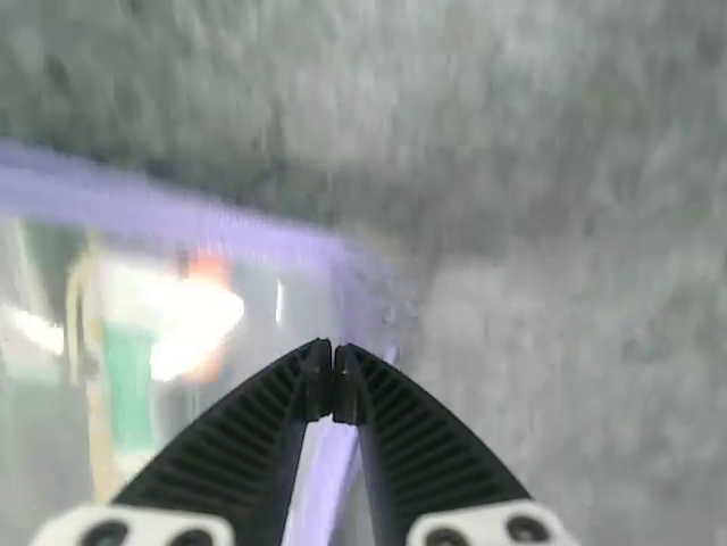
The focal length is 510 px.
The range from the camera to the point at x=237, y=259 is 5.9 inches.
Between the point at x=30, y=49 and the point at x=675, y=281, the one closer to the camera is the point at x=30, y=49.
Along the camera's viewing axis, the point at x=503, y=233 is 5.8 inches out.
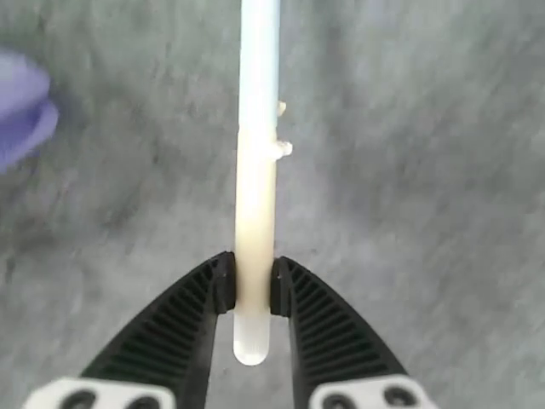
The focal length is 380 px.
The range from the camera to the point at x=295, y=145 is 7.1 inches.
Between the point at x=415, y=239 and the point at x=72, y=31, the one closer to the camera is the point at x=72, y=31.
Along the camera's viewing axis, the point at x=524, y=331 is 8.4 inches out.
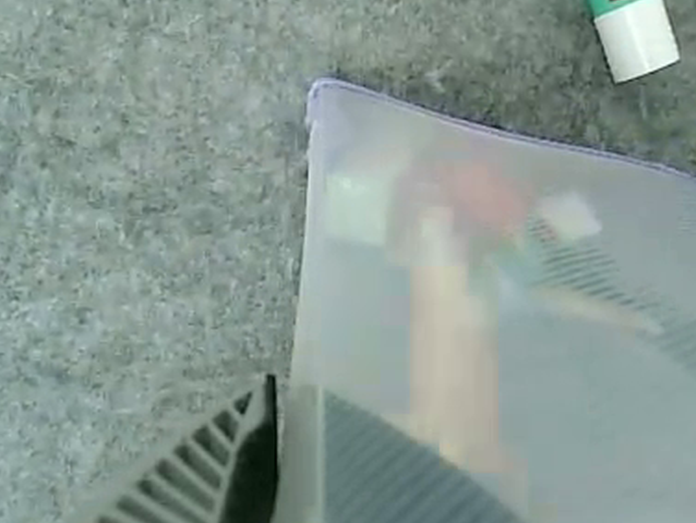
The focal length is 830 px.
The range from the camera to the point at x=141, y=226 is 9.6 inches.
Between the point at x=187, y=24 and the point at x=113, y=494, the one closer to the camera is the point at x=113, y=494.
Along the camera's viewing axis, the point at x=401, y=178 is 9.1 inches out.
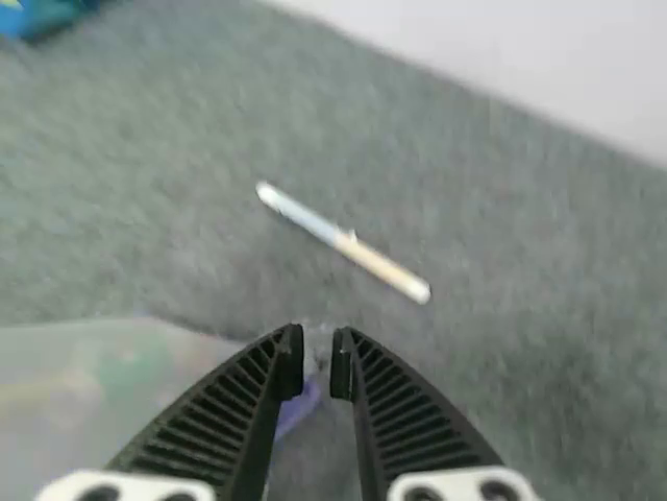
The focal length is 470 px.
The range from the camera to the point at x=33, y=81 is 15.5 inches.
Between the point at x=547, y=359 and the point at x=582, y=105, the one closer to the camera is the point at x=547, y=359.
Along the camera's viewing axis, the point at x=592, y=411 is 11.0 inches out.
